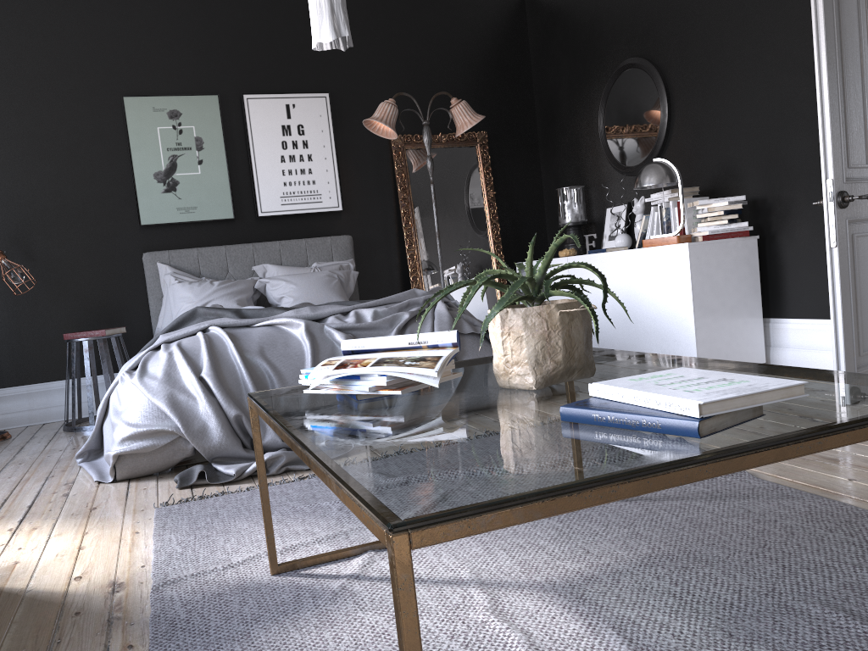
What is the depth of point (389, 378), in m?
1.926
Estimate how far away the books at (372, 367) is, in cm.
195.0
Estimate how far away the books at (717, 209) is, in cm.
499.8
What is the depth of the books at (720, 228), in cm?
501.1
